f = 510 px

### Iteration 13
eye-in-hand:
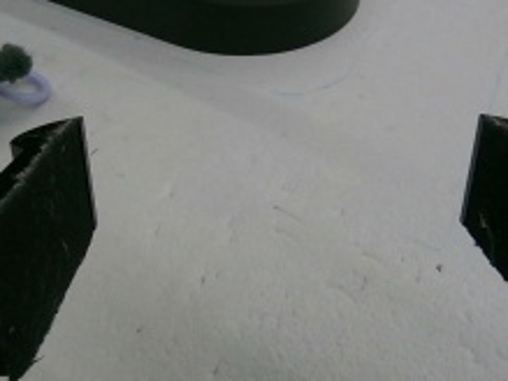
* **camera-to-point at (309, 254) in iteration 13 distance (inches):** 7.5

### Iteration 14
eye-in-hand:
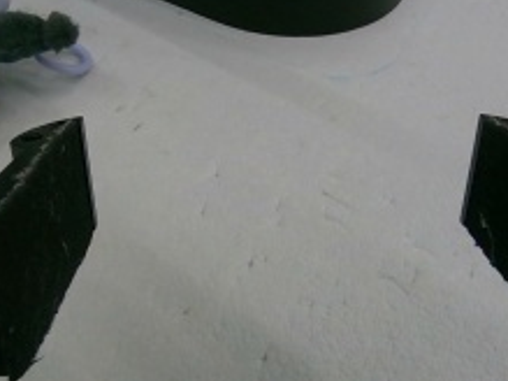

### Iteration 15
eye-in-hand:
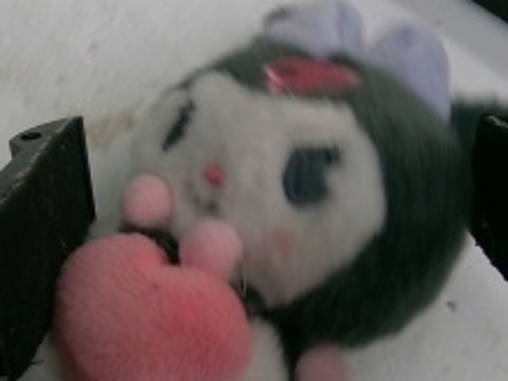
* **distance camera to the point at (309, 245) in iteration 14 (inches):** 7.2
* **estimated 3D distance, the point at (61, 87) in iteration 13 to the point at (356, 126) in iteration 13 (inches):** 5.7

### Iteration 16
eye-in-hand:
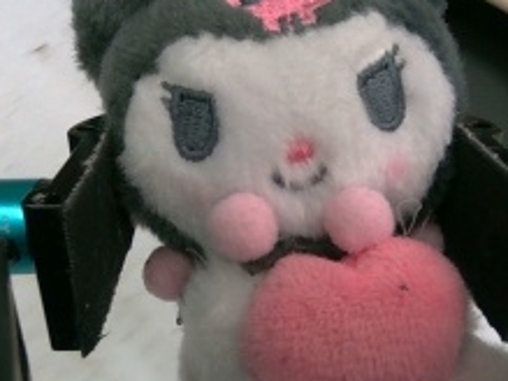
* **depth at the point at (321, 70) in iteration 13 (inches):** 10.4

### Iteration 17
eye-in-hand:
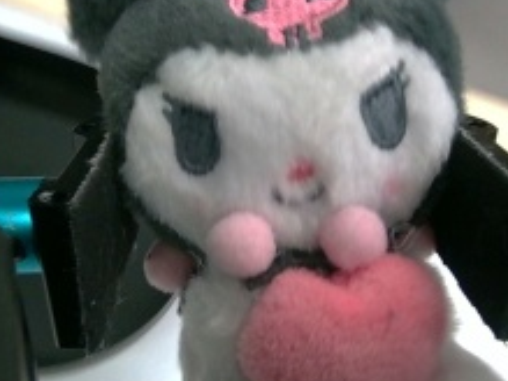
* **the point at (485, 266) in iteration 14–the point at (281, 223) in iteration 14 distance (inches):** 2.9
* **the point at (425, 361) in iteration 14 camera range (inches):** 6.3
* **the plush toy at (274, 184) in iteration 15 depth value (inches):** 3.0
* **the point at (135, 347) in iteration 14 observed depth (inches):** 6.1
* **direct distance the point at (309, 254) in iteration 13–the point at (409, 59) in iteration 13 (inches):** 5.5
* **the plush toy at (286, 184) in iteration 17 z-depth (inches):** 3.3
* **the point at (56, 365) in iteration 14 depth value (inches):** 5.9
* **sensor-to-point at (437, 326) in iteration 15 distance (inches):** 5.2
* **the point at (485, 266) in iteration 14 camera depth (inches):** 7.2
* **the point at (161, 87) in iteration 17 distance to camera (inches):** 3.3
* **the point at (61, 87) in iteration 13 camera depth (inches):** 9.7
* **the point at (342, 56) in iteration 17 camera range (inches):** 3.2
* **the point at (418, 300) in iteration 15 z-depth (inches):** 3.6
